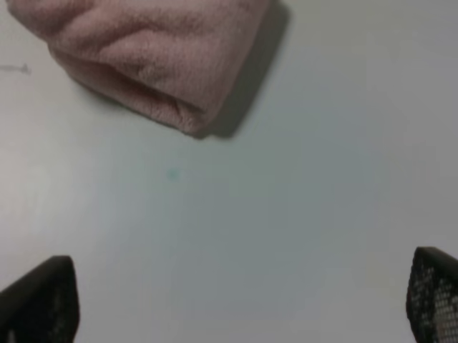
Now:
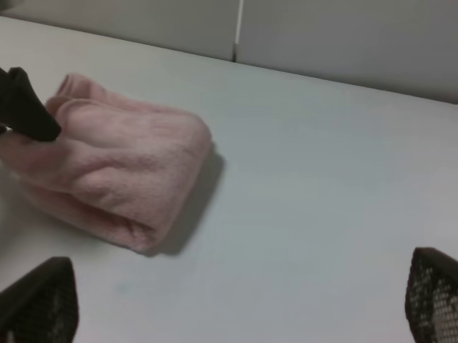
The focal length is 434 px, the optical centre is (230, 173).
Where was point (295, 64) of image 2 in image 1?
out of view
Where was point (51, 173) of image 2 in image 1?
[77, 38]
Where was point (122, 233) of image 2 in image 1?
[167, 111]
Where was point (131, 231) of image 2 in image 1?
[177, 111]
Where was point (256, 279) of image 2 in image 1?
[321, 169]
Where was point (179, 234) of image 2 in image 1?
[232, 112]
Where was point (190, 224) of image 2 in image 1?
[246, 99]
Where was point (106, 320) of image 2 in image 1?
[153, 209]
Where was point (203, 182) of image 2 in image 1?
[262, 44]
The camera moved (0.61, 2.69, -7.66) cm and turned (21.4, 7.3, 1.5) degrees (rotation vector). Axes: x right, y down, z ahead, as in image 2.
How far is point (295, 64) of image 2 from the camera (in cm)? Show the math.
In image 1: out of view, so can't triangulate
Estimated depth ~ 70.5 cm
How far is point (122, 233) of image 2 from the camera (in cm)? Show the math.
In image 1: (167, 111)
Lens distortion: small
Corrected for the turn = (167, 111) rotated by (-21.4, -7.3, -1.5) degrees = (107, 279)
Disparity in y = 279 - 233 = 46 px
Pixels from centre = 279 - 173 = 106 px
Depth = (focal length * move down - pixels from centre * move ahead) / disparity = (434 * 2.69 - 106 * (-7.66)) / 46 = (1167.46 - (-811.96)) / 46 = 1979.42 / 46 = 43.0 cm
